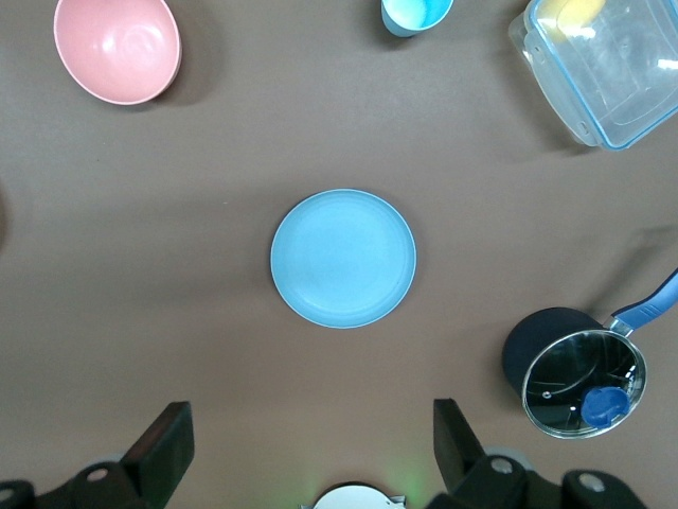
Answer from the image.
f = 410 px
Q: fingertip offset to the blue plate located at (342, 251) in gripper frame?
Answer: Right: 16 millimetres, up: 18 millimetres, forward: 415 millimetres.
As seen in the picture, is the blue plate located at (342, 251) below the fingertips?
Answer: No.
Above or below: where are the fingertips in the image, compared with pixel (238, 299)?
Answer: Below.
